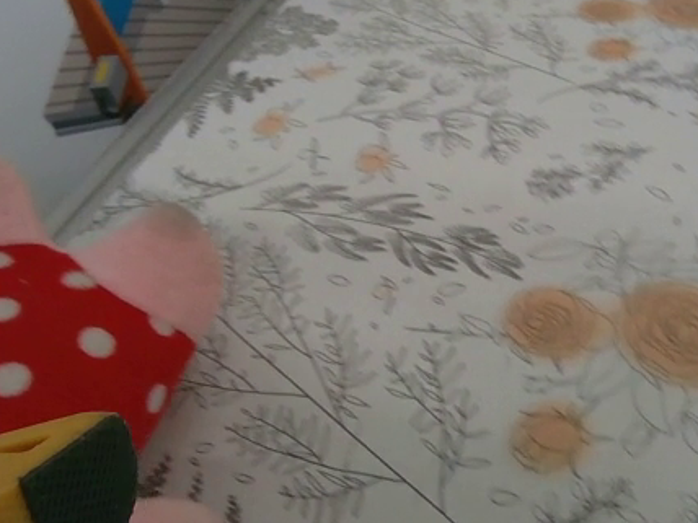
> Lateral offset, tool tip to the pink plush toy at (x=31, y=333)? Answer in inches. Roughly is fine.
Estimate: 4 inches left.
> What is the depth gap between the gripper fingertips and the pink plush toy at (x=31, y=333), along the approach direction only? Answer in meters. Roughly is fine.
0.05 meters.
